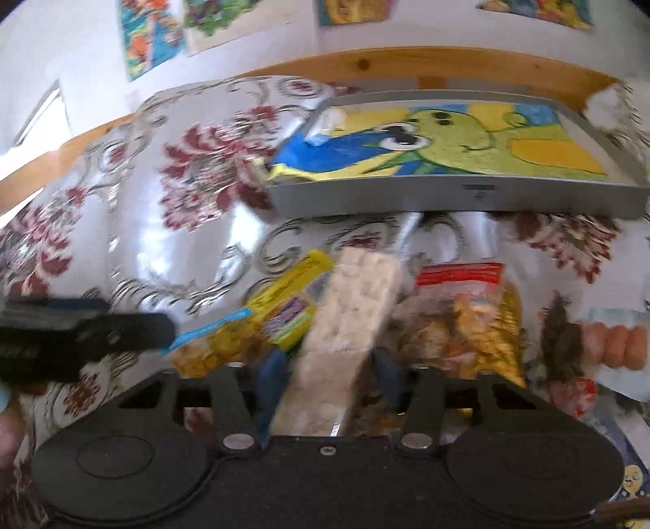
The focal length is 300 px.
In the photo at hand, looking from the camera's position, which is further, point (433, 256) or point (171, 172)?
point (171, 172)

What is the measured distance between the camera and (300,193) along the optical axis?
0.764ft

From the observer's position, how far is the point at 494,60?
317 millimetres

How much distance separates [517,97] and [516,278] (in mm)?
313

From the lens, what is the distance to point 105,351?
9.2cm

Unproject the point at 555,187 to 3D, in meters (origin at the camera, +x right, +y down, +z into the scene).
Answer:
(0.167, -0.068, 0.169)

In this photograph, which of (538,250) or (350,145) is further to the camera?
(350,145)

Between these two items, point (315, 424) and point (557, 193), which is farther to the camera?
point (557, 193)

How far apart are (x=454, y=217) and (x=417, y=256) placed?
49 mm

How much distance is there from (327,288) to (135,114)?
41.3 cm

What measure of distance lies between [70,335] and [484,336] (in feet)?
0.586

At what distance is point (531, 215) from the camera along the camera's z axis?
0.197 metres

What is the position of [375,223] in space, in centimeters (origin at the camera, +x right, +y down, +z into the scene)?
(3.7, -4.6, 23.9)

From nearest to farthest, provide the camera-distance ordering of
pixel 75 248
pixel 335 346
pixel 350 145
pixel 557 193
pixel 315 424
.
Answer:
1. pixel 315 424
2. pixel 335 346
3. pixel 557 193
4. pixel 75 248
5. pixel 350 145

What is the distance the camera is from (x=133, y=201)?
24.5 cm

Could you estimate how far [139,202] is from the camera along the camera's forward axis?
9.72 inches

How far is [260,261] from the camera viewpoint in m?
0.252

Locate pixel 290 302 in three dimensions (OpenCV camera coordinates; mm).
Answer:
(-25, 15, 202)

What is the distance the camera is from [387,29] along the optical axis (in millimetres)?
387

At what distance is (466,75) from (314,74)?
0.803ft

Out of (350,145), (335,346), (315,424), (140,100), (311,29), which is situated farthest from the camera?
(140,100)

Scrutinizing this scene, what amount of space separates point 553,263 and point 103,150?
0.527 meters

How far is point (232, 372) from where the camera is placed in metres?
0.086
